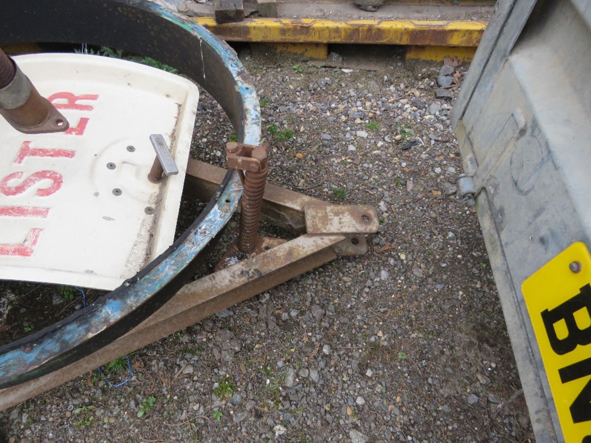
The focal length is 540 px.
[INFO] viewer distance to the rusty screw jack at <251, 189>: 1.09 m.
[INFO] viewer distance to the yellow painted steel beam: 1.78 m.
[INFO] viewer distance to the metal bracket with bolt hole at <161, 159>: 1.20 m.
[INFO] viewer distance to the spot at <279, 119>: 1.77 m.
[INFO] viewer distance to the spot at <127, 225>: 1.22 m.
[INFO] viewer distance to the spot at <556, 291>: 0.86 m.
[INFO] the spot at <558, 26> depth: 0.99 m.
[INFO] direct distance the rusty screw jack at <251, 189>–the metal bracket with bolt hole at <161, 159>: 0.25 m.
